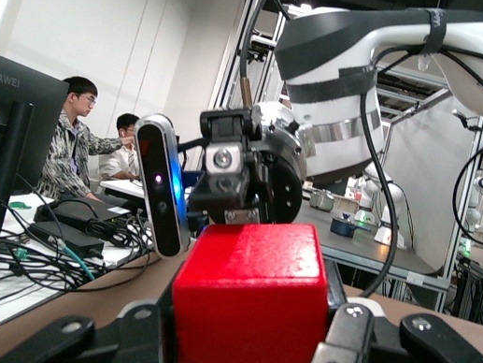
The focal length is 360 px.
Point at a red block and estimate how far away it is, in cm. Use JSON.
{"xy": [249, 287], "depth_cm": 11.1}
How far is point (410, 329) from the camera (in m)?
0.106
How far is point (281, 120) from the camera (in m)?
0.352
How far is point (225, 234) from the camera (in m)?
0.146
